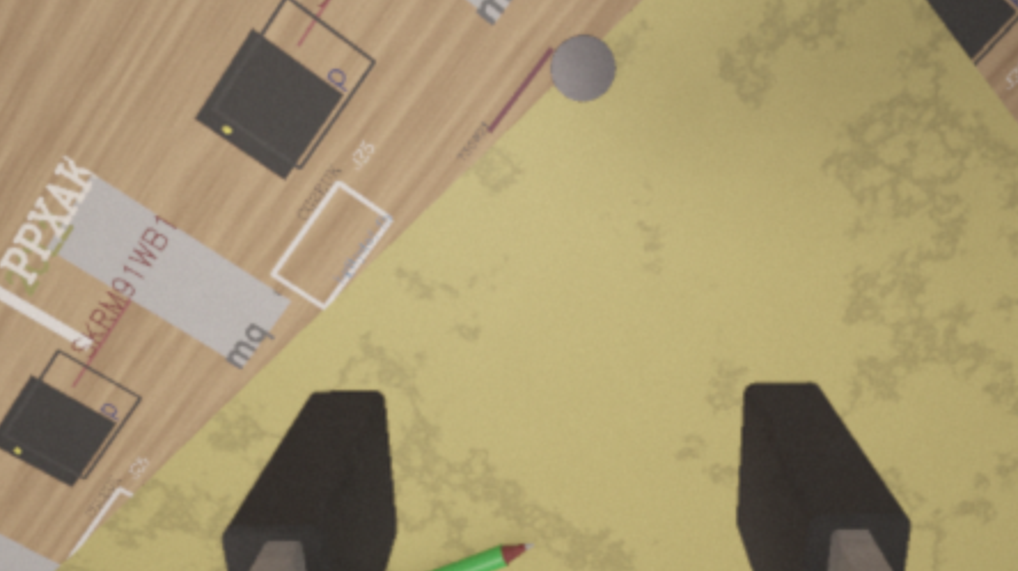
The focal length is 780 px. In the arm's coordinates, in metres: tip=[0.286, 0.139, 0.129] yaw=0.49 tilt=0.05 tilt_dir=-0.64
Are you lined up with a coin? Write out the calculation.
Coin: at (583, 67)
Spot straight below the gripper: (548, 147)
Offset right in the picture ≈ 0.014 m
Offset up in the picture ≈ 0.030 m
Picture right, in the arm's axes = (cos(yaw), sin(yaw)) = (cos(0.49), sin(0.49)) = (0.882, 0.471)
Picture up, in the arm's axes = (-sin(yaw), cos(yaw)) = (-0.471, 0.882)
Move = offset right × picture right + offset up × picture up = 0.014 × (0.882, 0.471) + 0.030 × (-0.471, 0.882) = (-0.002, 0.033) m
Target = tip + move = (0.286, 0.139) + (-0.002, 0.033) = (0.284, 0.172) m
Length of the move = √((-0.002)² + 0.033²) = 0.033 m
Lined up (within 0.02 m)? 0.033 ≥ 0.02, so no
